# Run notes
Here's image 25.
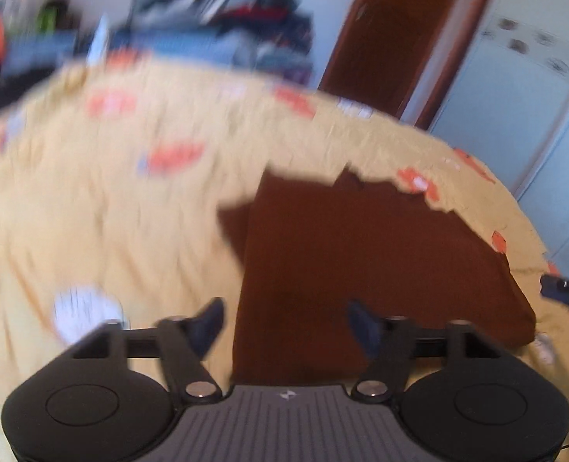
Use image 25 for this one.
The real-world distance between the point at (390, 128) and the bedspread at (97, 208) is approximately 67.3cm.
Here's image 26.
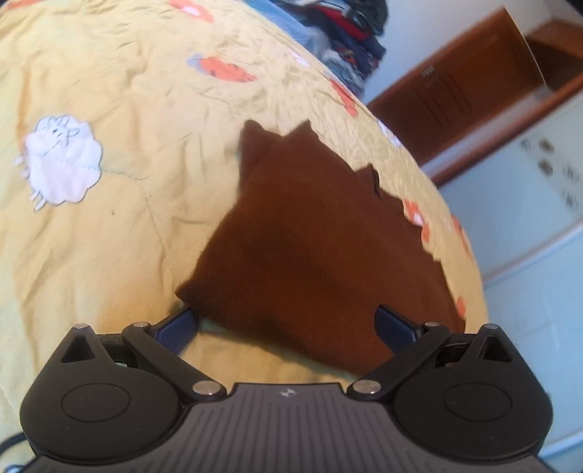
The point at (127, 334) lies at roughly 8.1cm from the camera.
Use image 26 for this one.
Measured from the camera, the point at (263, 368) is 15.6cm away.
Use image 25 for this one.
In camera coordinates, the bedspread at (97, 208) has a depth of 24.2cm.
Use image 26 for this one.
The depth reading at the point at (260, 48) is 37.1cm.
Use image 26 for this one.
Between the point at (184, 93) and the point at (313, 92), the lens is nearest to the point at (184, 93).
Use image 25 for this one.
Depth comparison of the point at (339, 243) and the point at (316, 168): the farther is the point at (316, 168).
